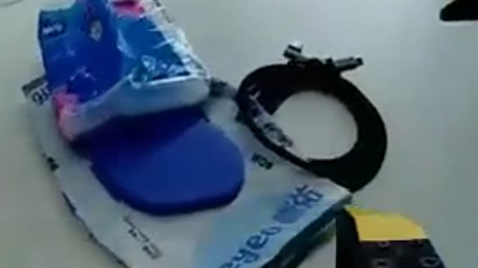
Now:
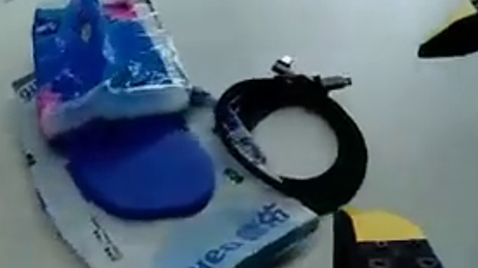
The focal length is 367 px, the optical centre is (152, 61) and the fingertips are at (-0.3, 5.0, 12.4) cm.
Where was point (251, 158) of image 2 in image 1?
[278, 143]
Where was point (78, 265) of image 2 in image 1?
[116, 266]
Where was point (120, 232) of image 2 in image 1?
[156, 229]
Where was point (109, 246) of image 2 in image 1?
[147, 244]
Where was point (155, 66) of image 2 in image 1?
[170, 60]
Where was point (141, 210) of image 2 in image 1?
[173, 203]
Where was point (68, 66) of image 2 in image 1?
[83, 65]
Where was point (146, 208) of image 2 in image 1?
[178, 201]
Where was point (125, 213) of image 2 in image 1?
[157, 208]
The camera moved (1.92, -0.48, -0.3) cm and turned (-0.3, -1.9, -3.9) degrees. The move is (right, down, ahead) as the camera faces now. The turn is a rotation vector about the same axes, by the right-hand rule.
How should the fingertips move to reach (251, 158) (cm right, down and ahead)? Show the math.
Same point in image 1: (278, 143)
Lens distortion: small
With the camera's turn undone = (278, 143) rotated by (0.3, 1.9, 3.9) degrees = (286, 151)
Parallax in x = 286 − 251 = 35 px
Pixels from centre = 286 − 152 = 134 px
Depth = (focal length × move right − pixels from centre × move ahead) ÷ parallax = (367 × 1.92 − 134 × (-0.3)) ÷ 35 = (704.64 − (-40.2)) ÷ 35 = 744.84 ÷ 35 = 21.3 cm
Right of the camera ≈ 6.0 cm
Down from the camera ≈ 5.9 cm
From the fingertips = (right, down, depth) − fingertips = (6.0, 5.9, 21.3) − (-0.3, 5.0, 12.4) = (6.3, 0.9, 8.9) cm
Between the fingers? no
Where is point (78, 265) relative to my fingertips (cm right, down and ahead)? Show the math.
Same point in image 1: (116, 266)
Lens distortion: too large to triangulate
Estimated depth ≈ 17.6 cm
Right of the camera ≈ -4.0 cm
Down from the camera ≈ 11.2 cm
From the fingertips = (right, down, depth) − fingertips = (-4.0, 11.2, 17.6) − (-0.3, 5.0, 12.4) = (-3.7, 6.2, 5.2) cm
Between the fingers? no
